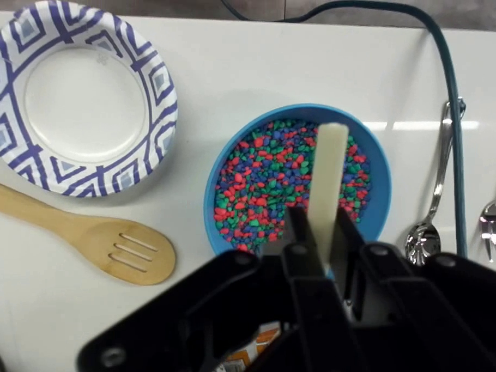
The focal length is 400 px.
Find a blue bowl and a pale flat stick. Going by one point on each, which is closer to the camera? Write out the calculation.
Blue bowl: pixel (383, 179), depth ≈ 37.4 cm
Pale flat stick: pixel (330, 164), depth ≈ 14.5 cm
Comparison: 14.5 < 37.4
Answer: pale flat stick
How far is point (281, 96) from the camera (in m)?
0.391
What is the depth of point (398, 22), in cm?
128.1
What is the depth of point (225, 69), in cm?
37.1
